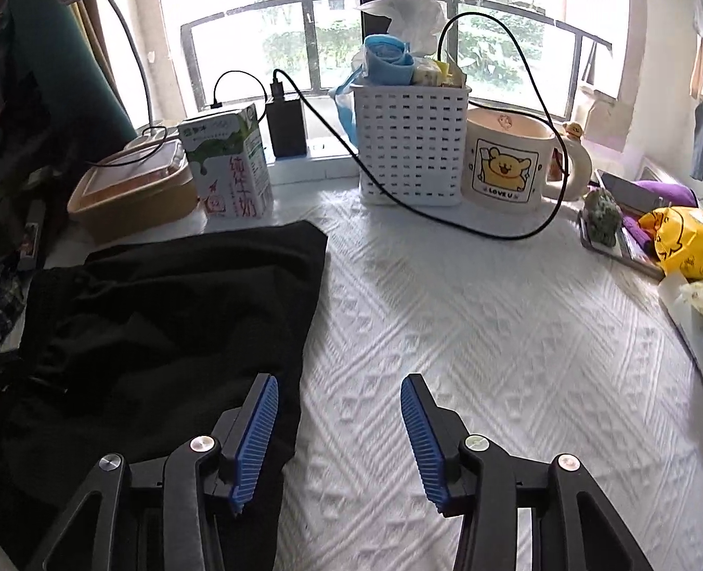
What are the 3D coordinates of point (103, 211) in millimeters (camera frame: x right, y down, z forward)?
(-256, -82, 252)

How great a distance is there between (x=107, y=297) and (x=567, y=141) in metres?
0.41

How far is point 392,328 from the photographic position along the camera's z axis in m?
0.20

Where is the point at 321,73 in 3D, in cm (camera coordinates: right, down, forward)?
(-16.0, -123.1, 155.2)

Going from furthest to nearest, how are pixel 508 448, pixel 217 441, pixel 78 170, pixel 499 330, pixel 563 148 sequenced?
pixel 78 170 > pixel 563 148 > pixel 499 330 > pixel 508 448 > pixel 217 441

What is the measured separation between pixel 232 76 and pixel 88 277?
77.41 inches

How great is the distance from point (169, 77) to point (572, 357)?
2.19 m

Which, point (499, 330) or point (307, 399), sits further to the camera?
point (499, 330)

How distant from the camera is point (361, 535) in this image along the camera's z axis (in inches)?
4.41

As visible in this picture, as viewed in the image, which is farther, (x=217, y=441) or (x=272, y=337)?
(x=272, y=337)

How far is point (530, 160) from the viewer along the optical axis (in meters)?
0.23

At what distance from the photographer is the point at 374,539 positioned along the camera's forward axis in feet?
0.36

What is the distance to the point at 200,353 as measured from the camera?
159 mm

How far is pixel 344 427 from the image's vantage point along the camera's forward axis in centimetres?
15.3

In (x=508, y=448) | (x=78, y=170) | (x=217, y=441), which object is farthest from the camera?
(x=78, y=170)

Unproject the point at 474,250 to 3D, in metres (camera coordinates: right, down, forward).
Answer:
(0.098, -0.029, 0.242)

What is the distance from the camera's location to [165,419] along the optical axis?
13.5cm

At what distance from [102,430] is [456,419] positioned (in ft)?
0.60

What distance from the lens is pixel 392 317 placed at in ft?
0.66

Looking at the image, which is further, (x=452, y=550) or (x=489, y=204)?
(x=489, y=204)

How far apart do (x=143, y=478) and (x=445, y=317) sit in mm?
183

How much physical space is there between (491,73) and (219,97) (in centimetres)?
167.7

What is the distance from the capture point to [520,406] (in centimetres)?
15.0
